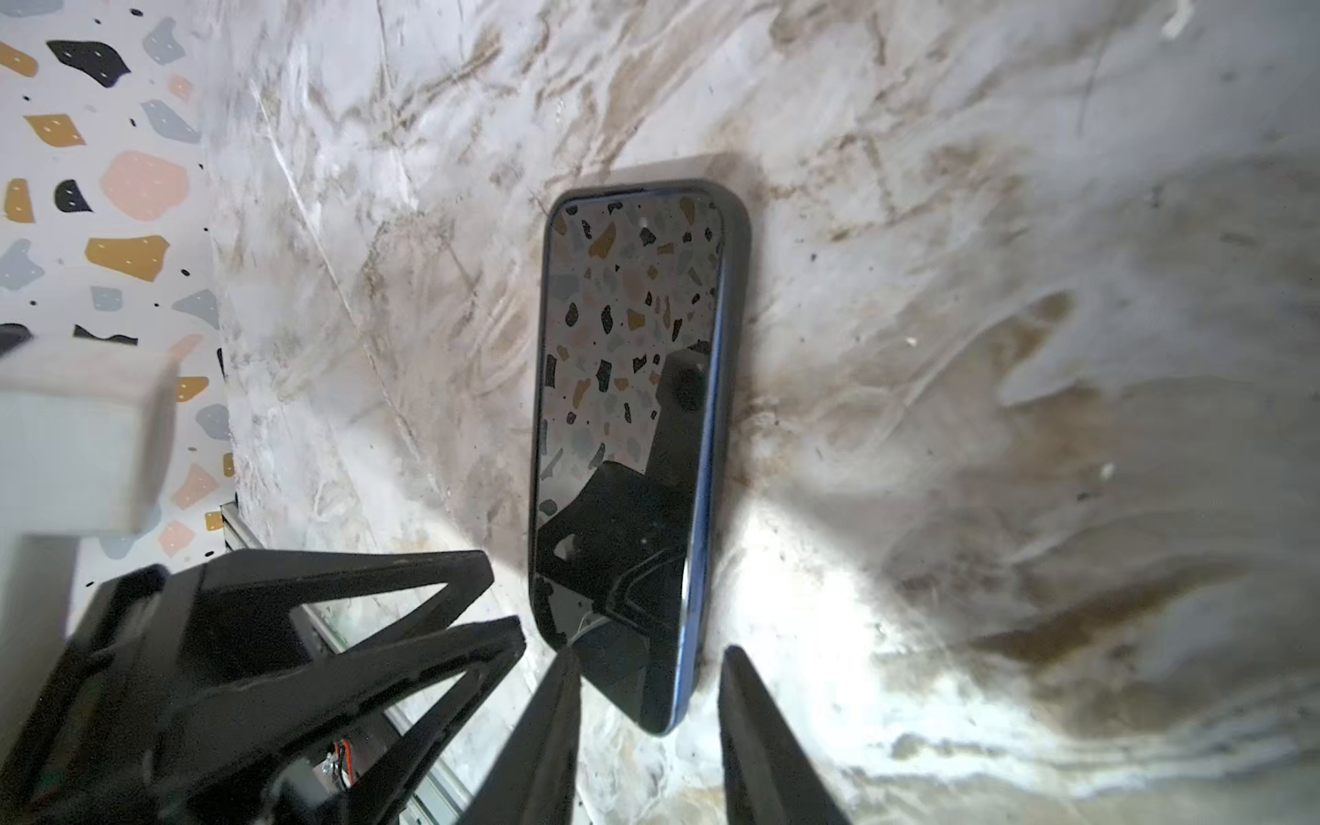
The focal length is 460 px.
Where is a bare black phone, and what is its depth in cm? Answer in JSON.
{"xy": [643, 265], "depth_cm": 12.9}
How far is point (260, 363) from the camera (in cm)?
38.2
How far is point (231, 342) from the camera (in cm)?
42.7
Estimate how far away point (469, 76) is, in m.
0.18
